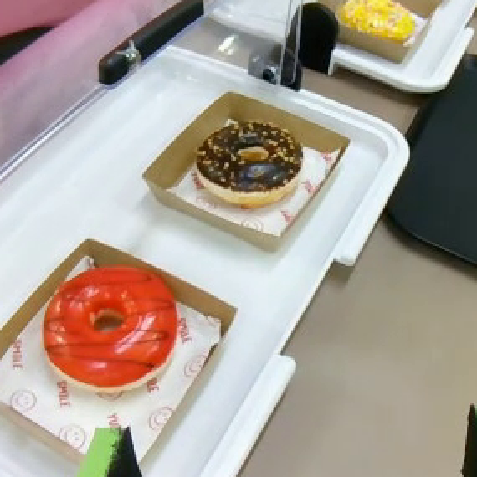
the red donut at pixel (112,315) measured width: 0.092 m
viewer distance to the red donut at pixel (112,315): 0.410 m
the crumb-topped chocolate donut at pixel (251,158) measured width: 0.091 m
